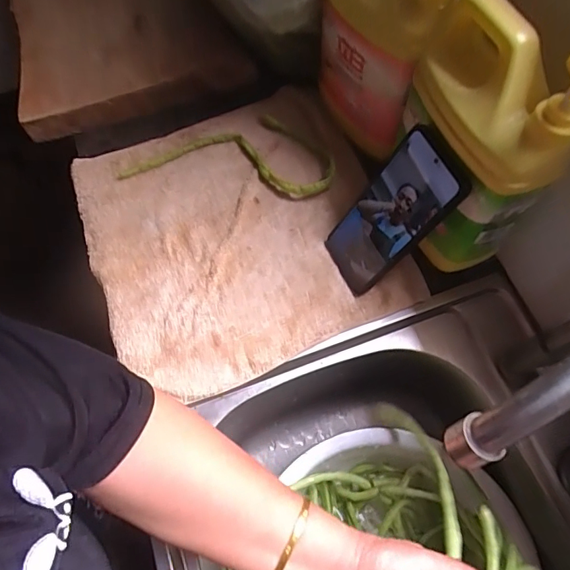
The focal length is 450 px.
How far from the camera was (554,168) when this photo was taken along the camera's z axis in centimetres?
32.6

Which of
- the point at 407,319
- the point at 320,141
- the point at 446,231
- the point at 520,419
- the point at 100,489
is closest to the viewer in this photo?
the point at 520,419

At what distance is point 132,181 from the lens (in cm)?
53.6

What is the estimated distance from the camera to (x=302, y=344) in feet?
1.489

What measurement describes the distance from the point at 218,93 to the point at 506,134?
398mm

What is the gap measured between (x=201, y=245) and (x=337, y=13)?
27.2 centimetres

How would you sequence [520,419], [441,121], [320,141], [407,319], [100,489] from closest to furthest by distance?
[520,419] < [100,489] < [441,121] < [407,319] < [320,141]

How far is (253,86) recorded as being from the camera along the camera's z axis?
0.590 m

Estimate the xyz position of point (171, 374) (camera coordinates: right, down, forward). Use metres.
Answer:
(-0.113, 0.088, 0.445)

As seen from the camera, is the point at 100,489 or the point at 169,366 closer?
the point at 100,489

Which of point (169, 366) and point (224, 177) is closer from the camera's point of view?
point (169, 366)

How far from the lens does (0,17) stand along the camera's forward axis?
2.387 feet

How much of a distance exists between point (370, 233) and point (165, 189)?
0.249 metres

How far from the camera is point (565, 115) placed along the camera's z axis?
0.952 feet

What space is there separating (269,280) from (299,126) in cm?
20.0

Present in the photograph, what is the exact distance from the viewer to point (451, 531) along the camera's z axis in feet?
1.147

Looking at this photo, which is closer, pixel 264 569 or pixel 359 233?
pixel 264 569

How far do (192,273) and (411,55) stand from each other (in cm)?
30.2

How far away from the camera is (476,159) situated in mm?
333

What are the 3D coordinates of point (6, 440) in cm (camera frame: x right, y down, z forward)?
(-14.2, 7.9, 23.0)

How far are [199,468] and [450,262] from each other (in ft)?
0.977

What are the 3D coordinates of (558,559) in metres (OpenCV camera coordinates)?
(0.268, 0.269, 0.441)

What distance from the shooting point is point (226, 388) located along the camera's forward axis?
1.454 ft
